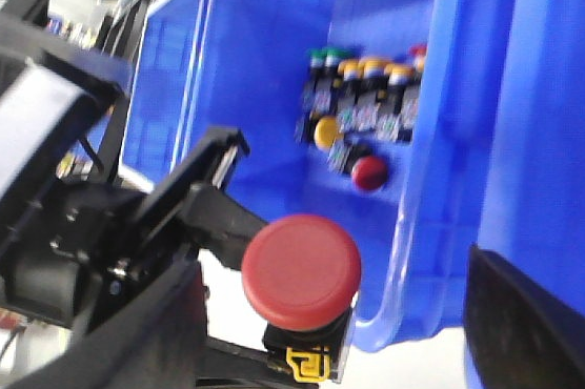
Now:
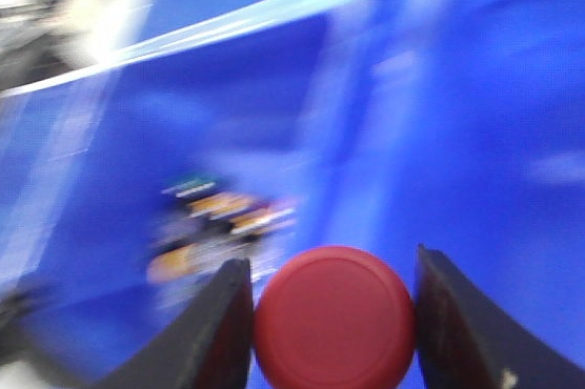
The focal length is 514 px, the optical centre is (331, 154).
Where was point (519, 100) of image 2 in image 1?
out of view
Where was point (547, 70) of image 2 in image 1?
out of view
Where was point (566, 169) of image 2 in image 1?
out of view
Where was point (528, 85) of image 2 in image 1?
out of view
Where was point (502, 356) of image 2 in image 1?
on the gripper
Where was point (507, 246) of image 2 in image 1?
out of view
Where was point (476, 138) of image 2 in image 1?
out of view
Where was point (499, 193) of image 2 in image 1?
out of view
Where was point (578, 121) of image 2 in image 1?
out of view
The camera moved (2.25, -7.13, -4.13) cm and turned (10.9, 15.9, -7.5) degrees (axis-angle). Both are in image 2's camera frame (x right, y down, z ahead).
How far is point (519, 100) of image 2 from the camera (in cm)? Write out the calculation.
In image 1: out of view, so can't triangulate
Depth by eye ≈ 34.5 cm
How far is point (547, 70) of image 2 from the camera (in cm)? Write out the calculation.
In image 1: out of view, so can't triangulate
Depth by eye ≈ 30.5 cm
